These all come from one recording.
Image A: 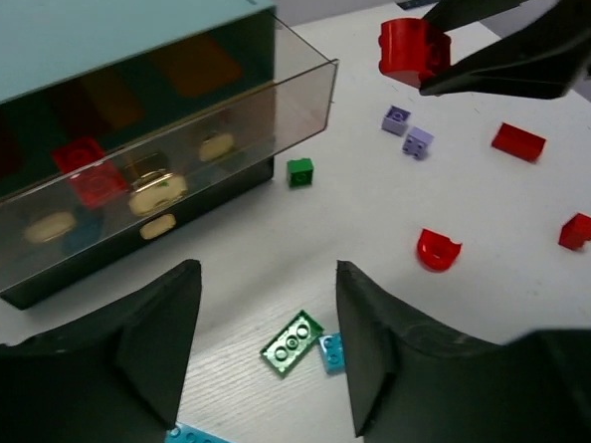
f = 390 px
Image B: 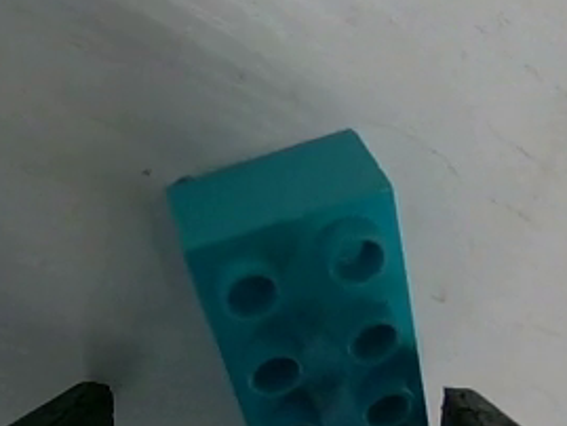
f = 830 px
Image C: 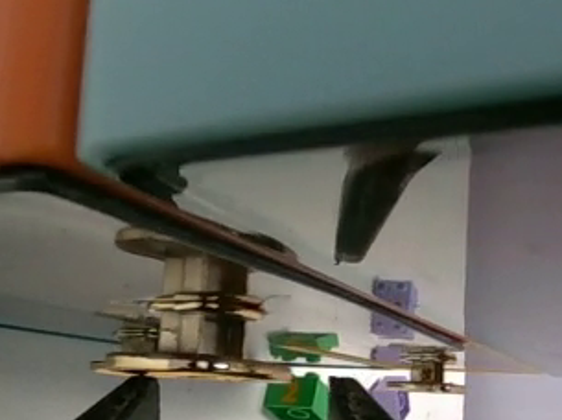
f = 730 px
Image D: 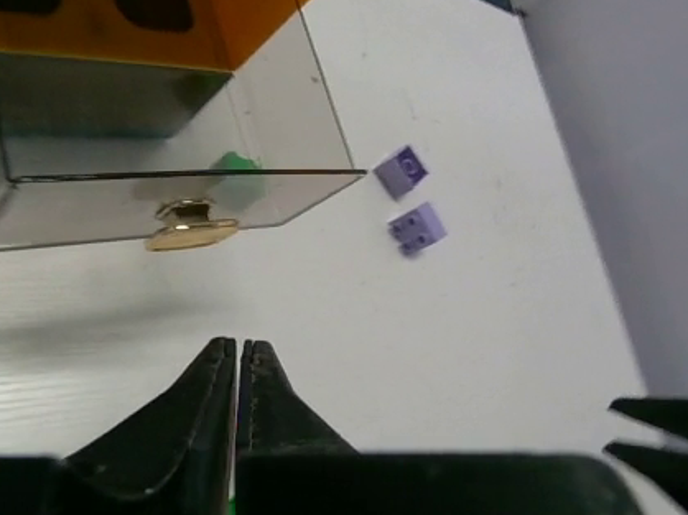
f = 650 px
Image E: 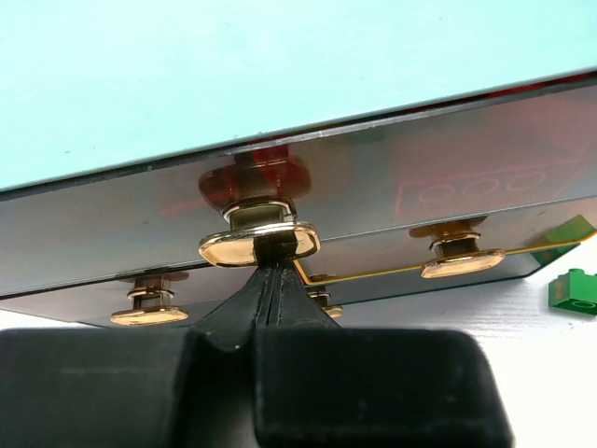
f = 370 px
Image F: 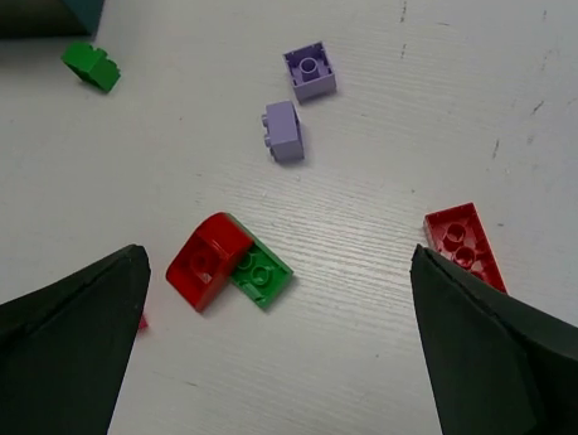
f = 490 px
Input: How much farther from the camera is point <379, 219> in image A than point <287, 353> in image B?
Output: 37.7 centimeters
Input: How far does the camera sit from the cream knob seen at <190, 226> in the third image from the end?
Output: 25.6 centimeters
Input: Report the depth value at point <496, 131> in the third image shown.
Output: 4.9 centimeters
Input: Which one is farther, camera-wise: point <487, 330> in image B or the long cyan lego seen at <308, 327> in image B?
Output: point <487, 330> in image B
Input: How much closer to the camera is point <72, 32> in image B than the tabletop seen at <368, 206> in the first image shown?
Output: 39.3 centimeters
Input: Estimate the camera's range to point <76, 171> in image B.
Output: 12.6 centimeters
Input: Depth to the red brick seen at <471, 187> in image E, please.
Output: 13.2 centimeters
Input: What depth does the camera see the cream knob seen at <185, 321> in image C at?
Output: 12.3 centimeters
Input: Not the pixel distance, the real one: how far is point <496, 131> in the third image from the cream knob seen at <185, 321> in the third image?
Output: 8.4 centimeters
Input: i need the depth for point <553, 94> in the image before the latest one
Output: 9.0 centimeters
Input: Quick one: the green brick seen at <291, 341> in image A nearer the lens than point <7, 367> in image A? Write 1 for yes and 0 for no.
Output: 0
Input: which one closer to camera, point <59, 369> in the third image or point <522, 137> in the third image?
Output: point <522, 137> in the third image
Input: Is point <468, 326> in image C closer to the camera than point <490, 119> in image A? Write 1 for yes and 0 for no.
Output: 1
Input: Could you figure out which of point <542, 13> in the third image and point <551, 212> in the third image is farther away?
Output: point <551, 212> in the third image
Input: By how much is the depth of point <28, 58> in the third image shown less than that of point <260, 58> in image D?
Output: 28.2 centimeters
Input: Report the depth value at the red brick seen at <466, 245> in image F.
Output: 31.3 centimeters
